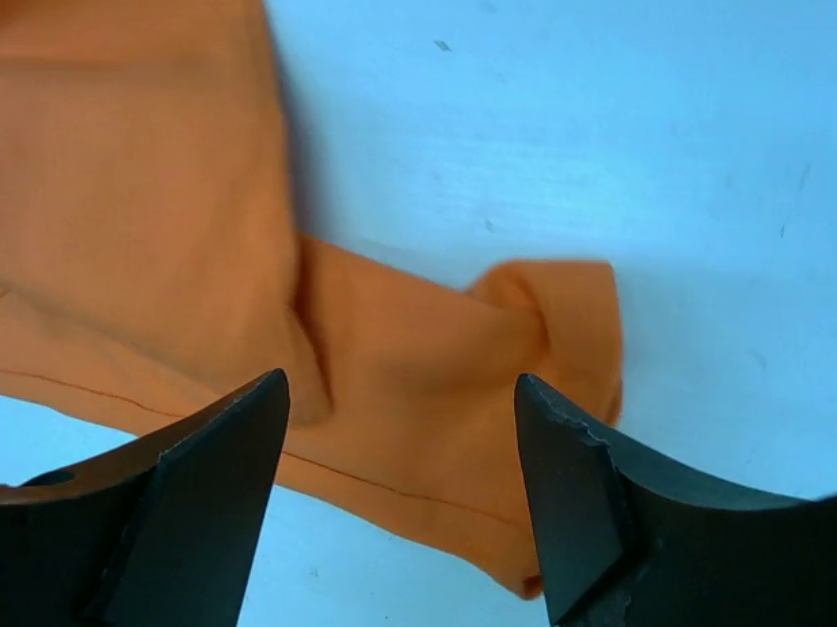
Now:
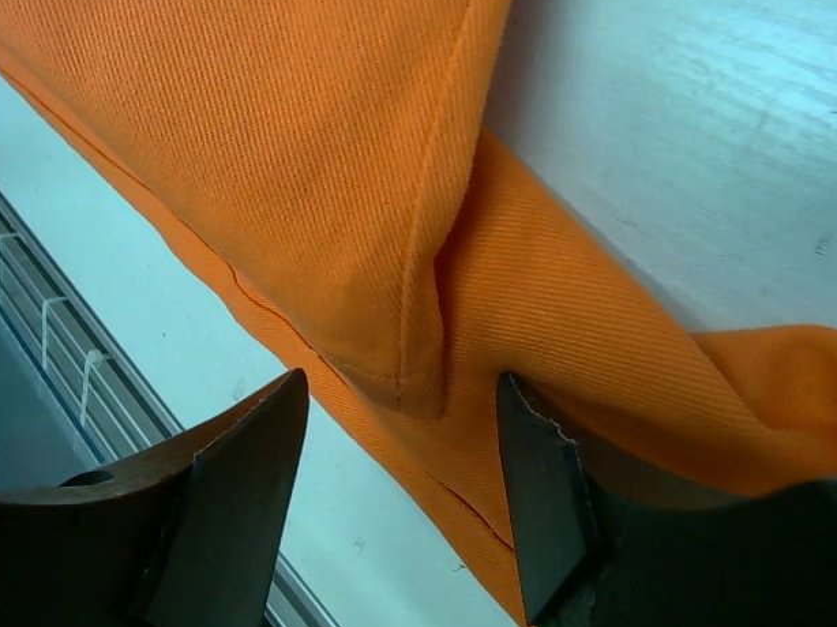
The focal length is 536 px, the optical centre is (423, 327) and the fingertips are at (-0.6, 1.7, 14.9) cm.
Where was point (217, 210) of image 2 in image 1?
[139, 317]
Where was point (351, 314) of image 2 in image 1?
[249, 353]
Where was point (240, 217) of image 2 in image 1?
[156, 316]
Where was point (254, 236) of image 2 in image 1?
[170, 326]
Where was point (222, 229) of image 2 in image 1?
[145, 330]
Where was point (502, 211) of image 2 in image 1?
[326, 269]
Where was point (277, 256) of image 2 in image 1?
[190, 334]
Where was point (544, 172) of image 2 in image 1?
[340, 242]
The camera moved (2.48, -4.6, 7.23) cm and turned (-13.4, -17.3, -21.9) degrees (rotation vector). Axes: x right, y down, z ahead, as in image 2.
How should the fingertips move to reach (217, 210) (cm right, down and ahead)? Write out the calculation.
Match in image 1: (139, 317)
Lens distortion: small
Corrected for the turn = (139, 317) rotated by (13.4, 17.3, 21.9) degrees = (356, 126)
Disparity in x = 356 - 217 = 139 px
Pixels from centre = 356 - 423 = -67 px
Depth = (focal length · move right - pixels from centre · move ahead) / disparity = (536 · 2.48 - (-67) · 7.23) / 139 = (1329.28 - (-484.41)) / 139 = 1813.69 / 139 = 13.0 cm
Right of the camera = (x - centre x) · depth / focal length = (217 - 423) · 13.0 / 536 = -5.0 cm
Down from the camera = (y - centre y) · depth / focal length = (210 - 327) · 13.0 / 536 = -2.8 cm
From the fingertips = (right, down, depth) - fingertips = (-5.0, -2.8, 13.0) - (-0.6, 1.7, 14.9) = (-4.4, -4.5, -1.9) cm
Is that point where the fingertips would close? no
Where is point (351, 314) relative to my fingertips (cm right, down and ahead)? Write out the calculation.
Match in image 1: (249, 353)
Lens distortion: small
Corrected for the turn = (249, 353) rotated by (13.4, 17.3, 21.9) degrees = (438, 195)
Disparity in y = 195 - 314 = -119 px
Pixels from centre = 195 - 327 = -132 px
Depth = (focal length · move down - pixels from centre · move ahead) / disparity = (536 · (-4.6) - (-132) · 7.23) / (-119) = (-2465.6 - (-954.36)) / (-119) = -1511.24 / (-119) = 12.7 cm
Right of the camera = (x - centre x) · depth / focal length = (351 - 423) · 12.7 / 536 = -1.7 cm
Down from the camera = (y - centre y) · depth / focal length = (314 - 327) · 12.7 / 536 = -0.3 cm
From the fingertips = (right, down, depth) - fingertips = (-1.7, -0.3, 12.7) - (-0.6, 1.7, 14.9) = (-1.1, -2.0, -2.2) cm
Is that point where the fingertips would close? no
